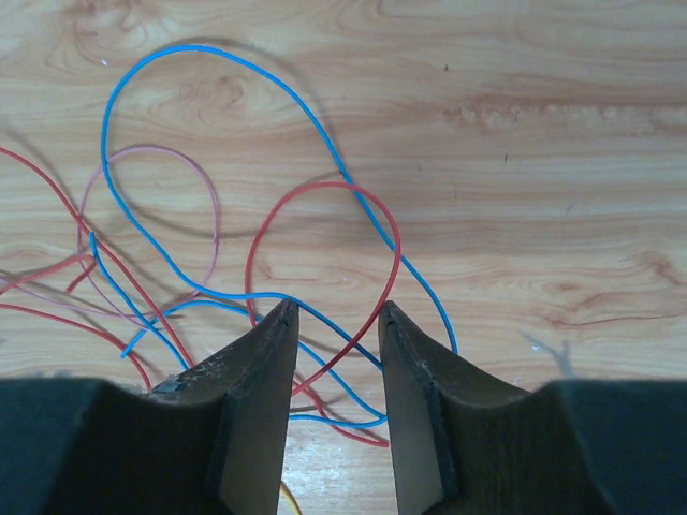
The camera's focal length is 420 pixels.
In this image, the depth of the spot at (330, 271) is roughly 17.8 cm.
A string stretched from the spot at (207, 362) to the spot at (631, 319) would measure 16.8 cm.
Looking through the camera, the spot at (367, 98) is about 16.6 cm away.
Looking at the spot at (207, 362) and the spot at (527, 131), the one further back is the spot at (527, 131).
